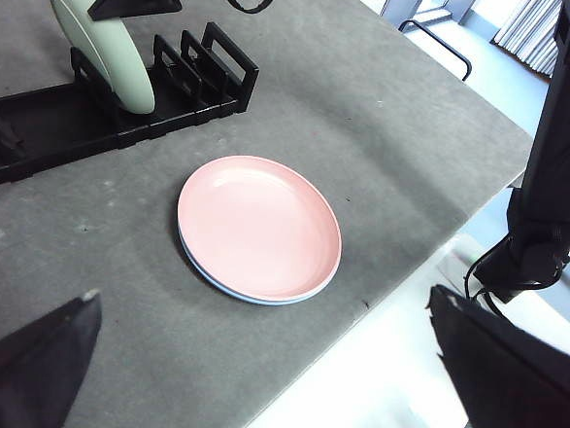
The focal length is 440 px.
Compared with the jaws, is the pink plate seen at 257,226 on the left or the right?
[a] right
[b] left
b
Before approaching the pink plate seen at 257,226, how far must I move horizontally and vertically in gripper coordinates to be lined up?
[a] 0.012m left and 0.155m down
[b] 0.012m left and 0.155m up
a
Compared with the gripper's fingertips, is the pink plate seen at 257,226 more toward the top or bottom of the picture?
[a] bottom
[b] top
b
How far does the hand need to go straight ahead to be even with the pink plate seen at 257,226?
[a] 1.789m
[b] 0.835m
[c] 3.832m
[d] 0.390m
d
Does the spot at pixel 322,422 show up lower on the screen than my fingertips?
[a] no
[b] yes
b
